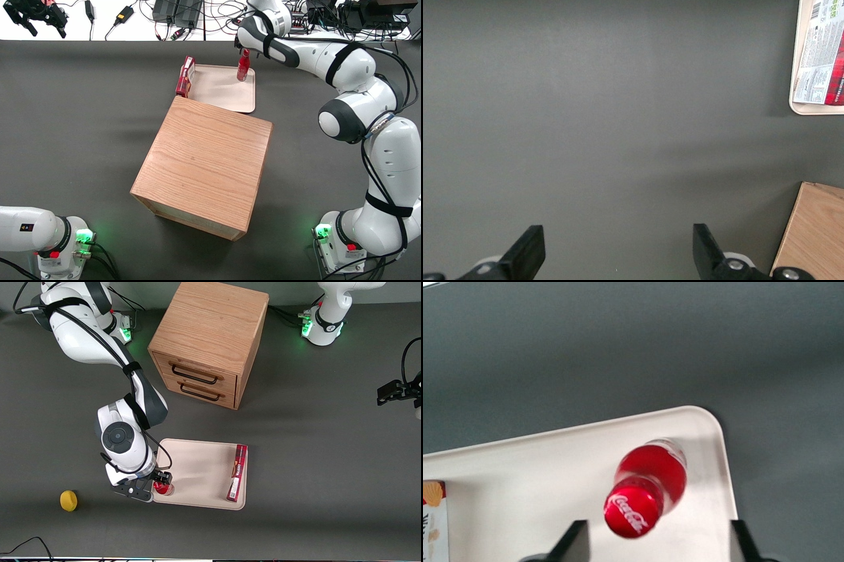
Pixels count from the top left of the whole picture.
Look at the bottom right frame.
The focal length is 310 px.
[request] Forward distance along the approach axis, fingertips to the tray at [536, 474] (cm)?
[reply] 17.4 centimetres
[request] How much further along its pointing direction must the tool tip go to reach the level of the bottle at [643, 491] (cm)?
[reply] 0.5 centimetres
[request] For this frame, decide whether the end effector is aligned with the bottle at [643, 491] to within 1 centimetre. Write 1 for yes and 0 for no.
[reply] 0
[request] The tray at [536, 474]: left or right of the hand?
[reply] Left
